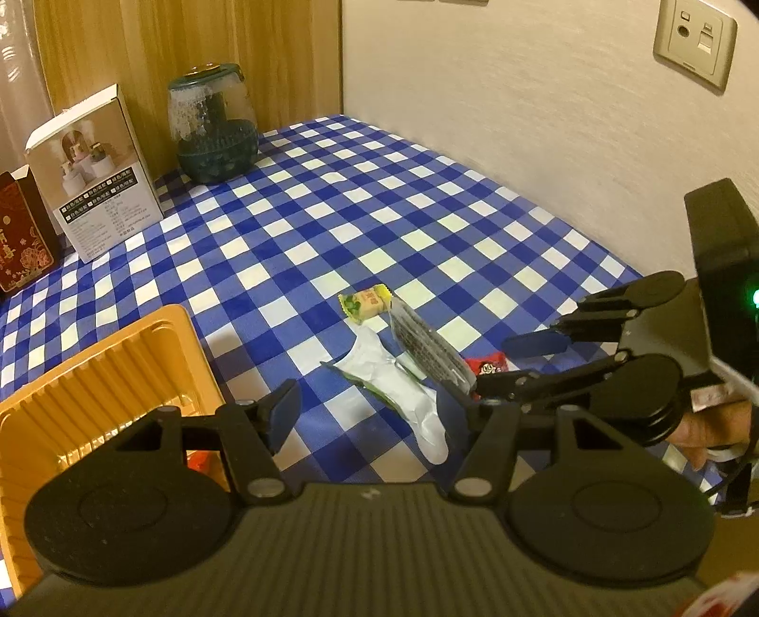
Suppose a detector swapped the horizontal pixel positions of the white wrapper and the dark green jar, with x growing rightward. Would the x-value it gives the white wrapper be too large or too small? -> too small
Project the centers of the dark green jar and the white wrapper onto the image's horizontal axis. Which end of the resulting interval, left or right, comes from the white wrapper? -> right
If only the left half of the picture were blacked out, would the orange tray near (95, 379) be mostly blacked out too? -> yes
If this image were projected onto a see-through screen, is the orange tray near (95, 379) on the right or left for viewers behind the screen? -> right
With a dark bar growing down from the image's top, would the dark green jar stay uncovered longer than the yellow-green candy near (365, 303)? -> no
